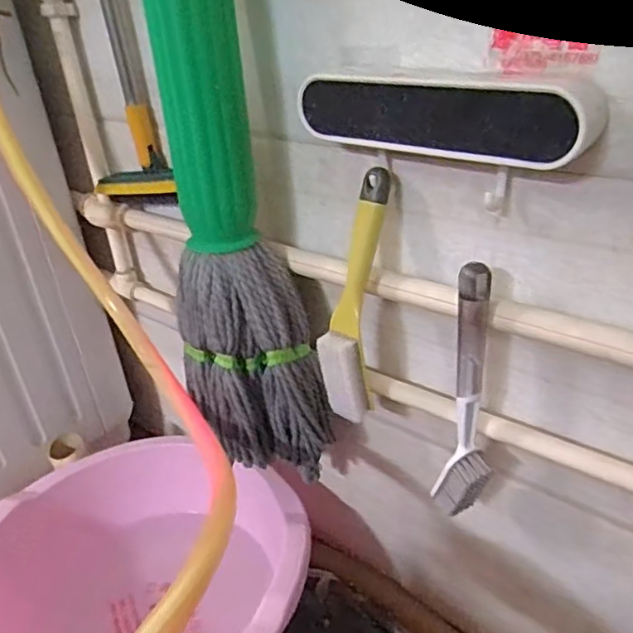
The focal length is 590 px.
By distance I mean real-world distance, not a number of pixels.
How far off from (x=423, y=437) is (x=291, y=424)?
145 mm

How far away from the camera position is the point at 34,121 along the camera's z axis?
2.354ft

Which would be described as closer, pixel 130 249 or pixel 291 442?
pixel 291 442

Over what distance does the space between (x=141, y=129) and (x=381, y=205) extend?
1.110 feet

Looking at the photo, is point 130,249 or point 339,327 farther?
point 130,249

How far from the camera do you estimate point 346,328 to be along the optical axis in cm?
51.7

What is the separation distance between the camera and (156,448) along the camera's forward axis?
863 mm

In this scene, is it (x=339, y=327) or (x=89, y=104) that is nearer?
(x=339, y=327)

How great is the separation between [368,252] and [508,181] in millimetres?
127

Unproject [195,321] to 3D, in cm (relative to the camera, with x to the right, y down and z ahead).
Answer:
(-12.0, 0.4, 57.8)

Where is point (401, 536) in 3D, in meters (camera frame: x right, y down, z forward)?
(0.107, 0.277, 0.740)

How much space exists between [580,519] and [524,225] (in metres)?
0.278

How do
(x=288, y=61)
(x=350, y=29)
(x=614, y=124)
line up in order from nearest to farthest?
(x=614, y=124) → (x=350, y=29) → (x=288, y=61)

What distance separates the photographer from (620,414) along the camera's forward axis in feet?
1.489

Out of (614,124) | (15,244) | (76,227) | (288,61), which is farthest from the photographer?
(76,227)

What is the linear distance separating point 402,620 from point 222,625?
0.255m

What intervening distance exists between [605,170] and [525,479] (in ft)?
0.995

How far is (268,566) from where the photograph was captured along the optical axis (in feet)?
2.068

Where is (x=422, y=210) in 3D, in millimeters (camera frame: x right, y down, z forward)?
(88, -89, 491)

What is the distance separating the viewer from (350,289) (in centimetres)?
51.1

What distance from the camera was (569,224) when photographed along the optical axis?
413 millimetres

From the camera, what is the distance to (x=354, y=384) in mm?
534

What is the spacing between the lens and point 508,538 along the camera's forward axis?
59.7 centimetres
